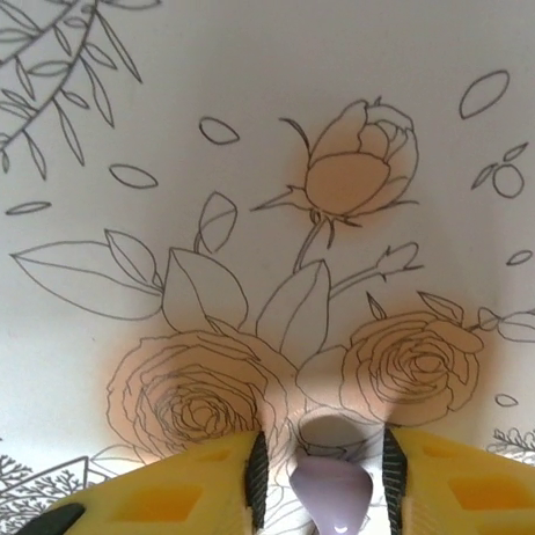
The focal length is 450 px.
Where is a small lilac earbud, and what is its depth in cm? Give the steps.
Location: (334, 489)
Edge pixels: (303, 506), (368, 506)
Size in the image = 368 - 303 = 65 px
Real size ≈ 1.3 cm
Distance from the camera = focal length * real size / size in the image = 450 * 1.3 / 65 = 9.0 cm
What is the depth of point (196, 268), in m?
0.077
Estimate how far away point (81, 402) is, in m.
0.089
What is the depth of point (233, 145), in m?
0.069
